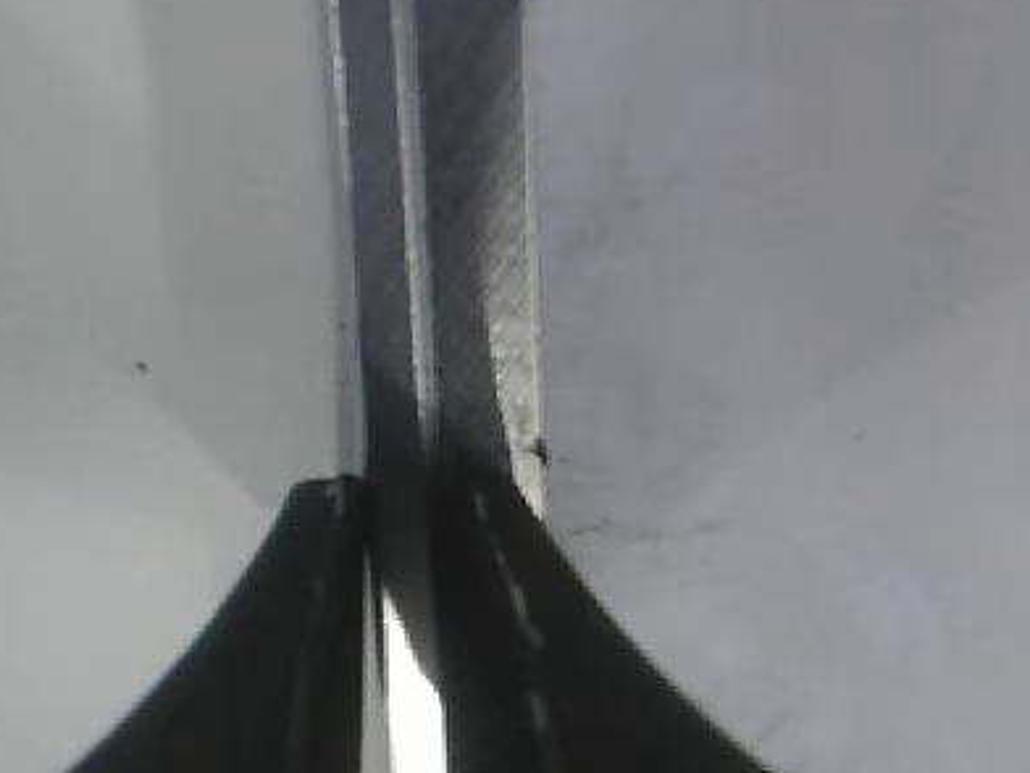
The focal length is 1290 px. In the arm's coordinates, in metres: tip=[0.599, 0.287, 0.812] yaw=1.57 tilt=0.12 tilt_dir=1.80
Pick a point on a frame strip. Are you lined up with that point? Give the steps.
Frame strip: pixel (450, 172)
Going straight down, the gripper lands at: (407, 584)
Error right in the picture ≈ 0.003 m
Error up in the picture ≈ 0.041 m
Picture right, in the arm's axes = (cos(yaw), sin(yaw)) = (cos(1.57), sin(1.57)) = (0.001, 1.000)
Picture up, in the arm's axes = (-sin(yaw), cos(yaw)) = (-1.000, 0.001)
Move = error right × picture right + error up × picture up = 0.003 × (0.001, 1.000) + 0.041 × (-1.000, 0.001) = (-0.041, 0.003) m
New position = tip + move = (0.599, 0.287) + (-0.041, 0.003) = (0.558, 0.290) m
Length of the move = √((-0.041)² + 0.003²) = 0.041 m
Lined up (within 0.02 m)? 0.041 ≥ 0.02, so no
